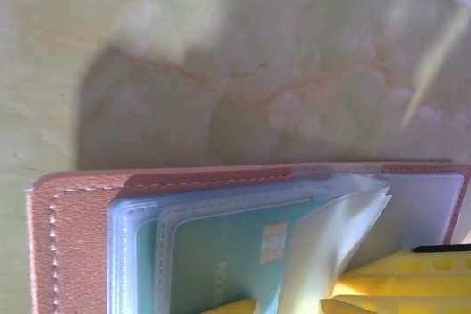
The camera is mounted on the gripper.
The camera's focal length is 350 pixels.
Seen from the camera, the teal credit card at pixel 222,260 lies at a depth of 8.2 cm.
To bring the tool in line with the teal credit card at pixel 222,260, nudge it left.
